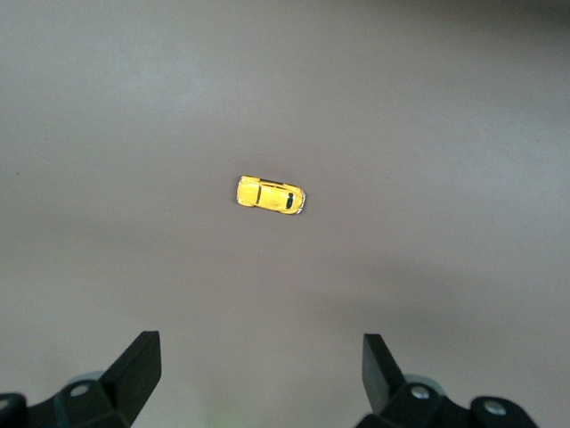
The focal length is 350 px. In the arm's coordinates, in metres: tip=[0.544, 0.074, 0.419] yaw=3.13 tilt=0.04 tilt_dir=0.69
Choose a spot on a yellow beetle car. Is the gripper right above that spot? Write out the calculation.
Yellow beetle car: pixel (283, 198)
Where the gripper would land: (286, 215)
Error right in the image ≈ -0.003 m
Error up in the image ≈ 0.032 m
Image right, in the arm's axes = (cos(yaw), sin(yaw)) = (cos(3.13), sin(3.13)) = (-1.000, 0.012)
Image up, in the arm's axes = (-sin(yaw), cos(yaw)) = (-0.012, -1.000)
Move = error right × image right + error up × image up = -0.003 × (-1.000, 0.012) + 0.032 × (-0.012, -1.000) = (0.003, -0.032) m
Goal = tip + move = (0.544, 0.074) + (0.003, -0.032) = (0.547, 0.042) m
Distance to move = √(0.003² + (-0.032)²) = 0.032 m
Lined up (within 0.02 m)? 0.032 ≥ 0.02, so no
